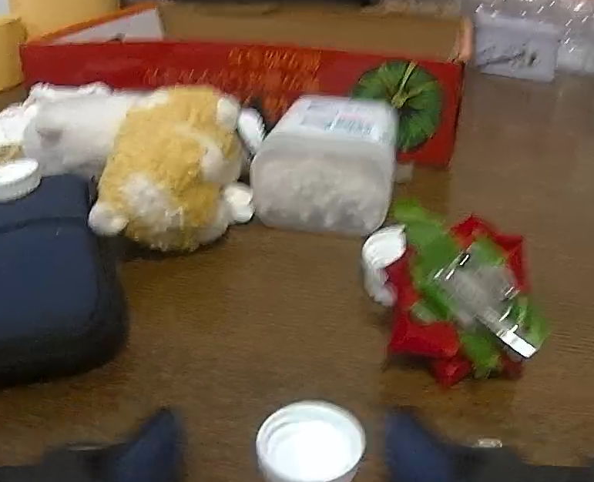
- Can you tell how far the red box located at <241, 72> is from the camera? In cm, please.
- The range from the camera to the red box located at <241, 72> is 36.1 centimeters.
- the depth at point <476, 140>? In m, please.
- The z-distance from the camera to point <476, 140> is 0.414 meters.
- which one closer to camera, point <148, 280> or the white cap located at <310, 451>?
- Of point <148, 280> and the white cap located at <310, 451>, the camera is closer to the white cap located at <310, 451>.
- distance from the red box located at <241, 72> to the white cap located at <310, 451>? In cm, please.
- The Euclidean distance from the red box located at <241, 72> to the white cap located at <310, 451> measures 26.9 centimeters.
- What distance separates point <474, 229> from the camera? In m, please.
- Point <474, 229> appears at a camera distance of 0.200 meters.
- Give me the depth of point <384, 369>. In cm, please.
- The z-distance from the camera to point <384, 369> is 19.9 centimeters.
